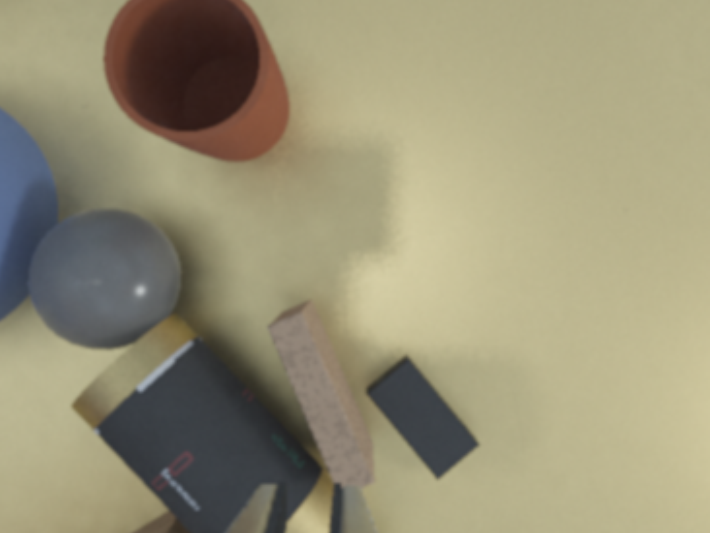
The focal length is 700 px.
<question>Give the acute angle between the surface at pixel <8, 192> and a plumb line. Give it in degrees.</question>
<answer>approximately 2 degrees</answer>
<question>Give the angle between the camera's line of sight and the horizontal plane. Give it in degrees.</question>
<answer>approximately 87 degrees</answer>
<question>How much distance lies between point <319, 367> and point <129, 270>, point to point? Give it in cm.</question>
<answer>approximately 9.2 cm</answer>
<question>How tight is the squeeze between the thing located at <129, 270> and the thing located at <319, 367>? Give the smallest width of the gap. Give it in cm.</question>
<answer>approximately 4.8 cm</answer>
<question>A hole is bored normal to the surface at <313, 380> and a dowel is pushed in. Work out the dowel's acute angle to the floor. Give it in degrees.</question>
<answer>approximately 90 degrees</answer>
